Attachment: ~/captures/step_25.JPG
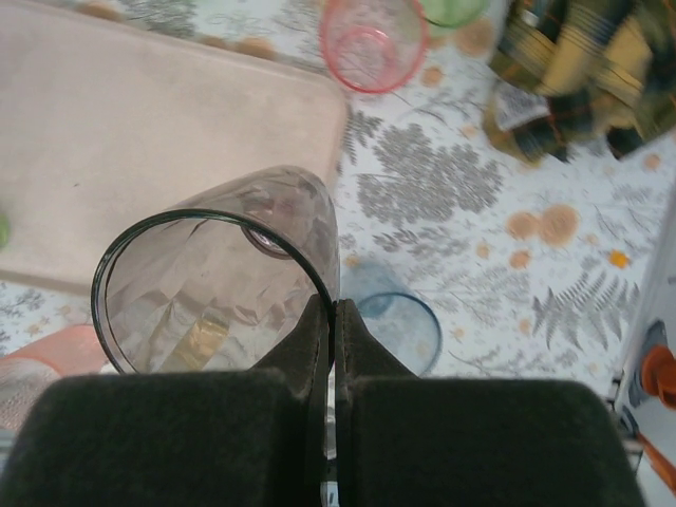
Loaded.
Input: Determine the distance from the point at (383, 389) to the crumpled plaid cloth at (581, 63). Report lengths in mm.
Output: Approximately 393 millimeters
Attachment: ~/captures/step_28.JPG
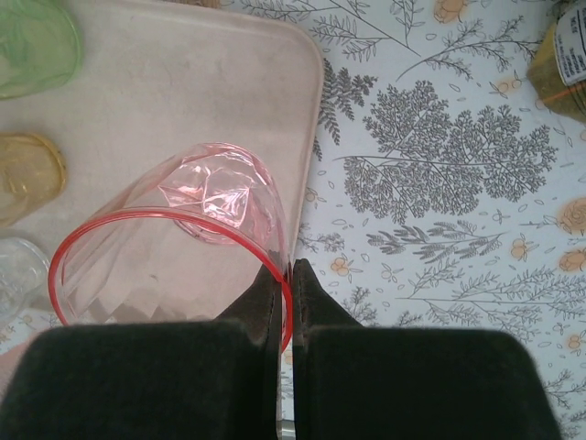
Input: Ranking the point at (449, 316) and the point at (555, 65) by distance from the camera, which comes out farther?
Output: The point at (449, 316)
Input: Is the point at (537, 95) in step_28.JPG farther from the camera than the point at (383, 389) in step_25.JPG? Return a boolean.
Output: True
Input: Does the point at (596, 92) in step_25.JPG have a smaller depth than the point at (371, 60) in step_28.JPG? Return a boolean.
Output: False
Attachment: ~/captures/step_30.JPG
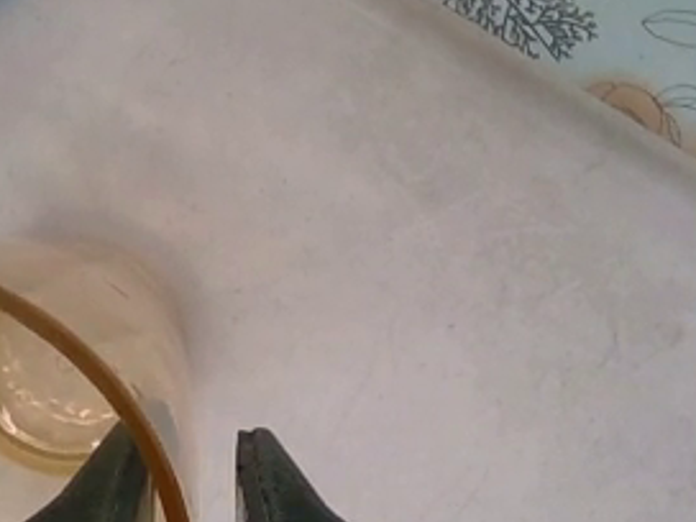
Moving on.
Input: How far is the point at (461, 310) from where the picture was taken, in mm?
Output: Approximately 262 millimeters
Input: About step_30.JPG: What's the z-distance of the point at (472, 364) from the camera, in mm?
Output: Approximately 264 millimeters
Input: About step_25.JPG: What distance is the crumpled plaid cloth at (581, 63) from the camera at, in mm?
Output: Approximately 335 millimeters
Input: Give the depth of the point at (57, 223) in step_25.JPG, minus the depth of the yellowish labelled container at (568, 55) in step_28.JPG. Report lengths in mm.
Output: 208 millimeters
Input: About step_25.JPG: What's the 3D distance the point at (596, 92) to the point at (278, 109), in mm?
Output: Approximately 289 millimeters
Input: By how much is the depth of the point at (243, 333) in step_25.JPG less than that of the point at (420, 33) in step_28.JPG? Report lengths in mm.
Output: 58 millimeters
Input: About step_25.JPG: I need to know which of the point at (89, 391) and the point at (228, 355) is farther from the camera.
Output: The point at (228, 355)
